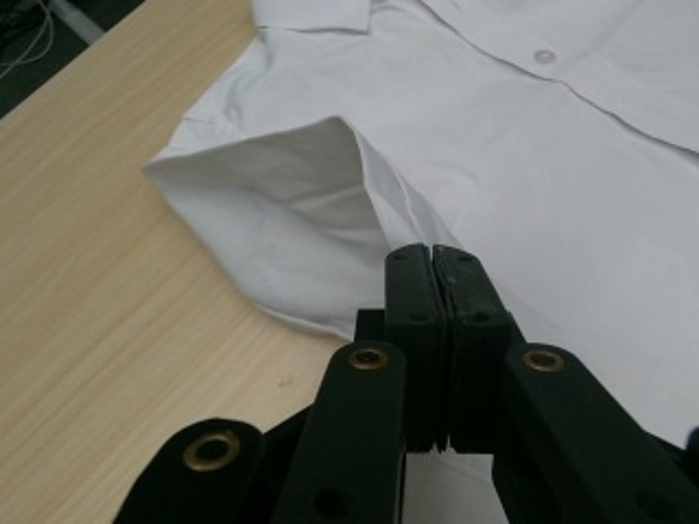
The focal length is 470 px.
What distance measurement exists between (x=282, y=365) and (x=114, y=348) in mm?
94

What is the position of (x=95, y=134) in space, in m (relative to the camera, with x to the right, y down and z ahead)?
(-0.172, -0.087, 0.334)

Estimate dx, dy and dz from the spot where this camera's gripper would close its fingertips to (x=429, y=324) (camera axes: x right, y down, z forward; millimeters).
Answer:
(-6, 4, -32)

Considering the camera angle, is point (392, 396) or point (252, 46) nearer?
point (392, 396)

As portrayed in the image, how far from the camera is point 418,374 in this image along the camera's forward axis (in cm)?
8.2

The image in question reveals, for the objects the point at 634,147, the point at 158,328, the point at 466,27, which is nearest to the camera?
the point at 634,147

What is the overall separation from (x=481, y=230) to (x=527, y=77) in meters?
0.099

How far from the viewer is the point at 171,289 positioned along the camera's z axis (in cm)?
25.4

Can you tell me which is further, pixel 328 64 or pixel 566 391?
pixel 328 64

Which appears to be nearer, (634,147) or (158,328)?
(634,147)

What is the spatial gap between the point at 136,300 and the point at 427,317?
216 mm

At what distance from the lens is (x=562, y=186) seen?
0.213 metres

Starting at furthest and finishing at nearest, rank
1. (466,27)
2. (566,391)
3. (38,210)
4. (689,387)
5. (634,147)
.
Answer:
(38,210) > (466,27) > (634,147) > (689,387) > (566,391)

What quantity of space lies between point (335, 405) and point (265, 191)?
0.571 ft

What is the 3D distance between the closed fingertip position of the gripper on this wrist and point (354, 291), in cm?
9.8

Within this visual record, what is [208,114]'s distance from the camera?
0.304 m

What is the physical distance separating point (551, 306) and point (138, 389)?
19.3 centimetres

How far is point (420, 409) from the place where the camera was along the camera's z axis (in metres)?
0.084

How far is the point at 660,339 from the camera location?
0.173 m

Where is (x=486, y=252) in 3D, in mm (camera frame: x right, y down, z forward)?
(62, -4, 210)

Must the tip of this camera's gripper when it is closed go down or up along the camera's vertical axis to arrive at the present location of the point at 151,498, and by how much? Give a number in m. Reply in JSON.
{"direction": "down", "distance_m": 0.019}

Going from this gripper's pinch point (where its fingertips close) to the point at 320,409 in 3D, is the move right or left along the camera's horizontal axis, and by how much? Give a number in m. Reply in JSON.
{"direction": "left", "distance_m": 0.023}

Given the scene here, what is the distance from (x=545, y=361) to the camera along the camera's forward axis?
0.240 feet

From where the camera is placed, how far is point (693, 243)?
183 millimetres

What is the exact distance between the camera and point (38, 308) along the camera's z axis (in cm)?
27.5

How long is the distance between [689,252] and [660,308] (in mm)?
28

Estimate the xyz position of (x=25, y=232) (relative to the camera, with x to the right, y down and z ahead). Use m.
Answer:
(-0.200, -0.018, 0.308)
